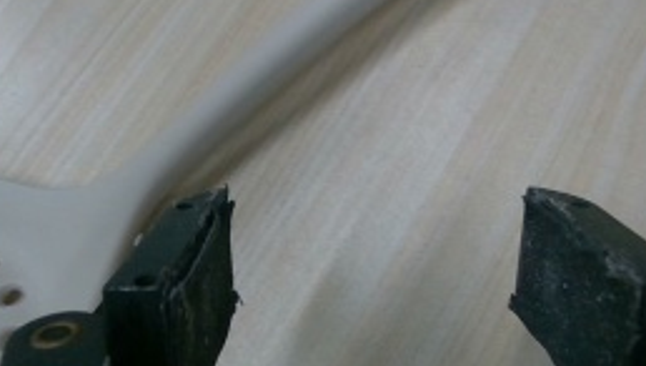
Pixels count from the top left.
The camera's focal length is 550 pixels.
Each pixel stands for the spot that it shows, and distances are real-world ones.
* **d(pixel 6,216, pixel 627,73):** 179 mm.
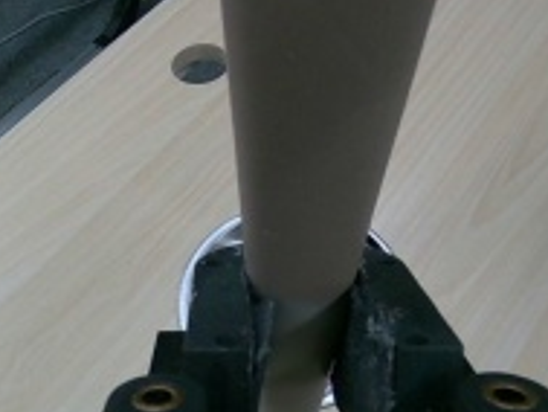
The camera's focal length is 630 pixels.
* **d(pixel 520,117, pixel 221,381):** 471 mm.
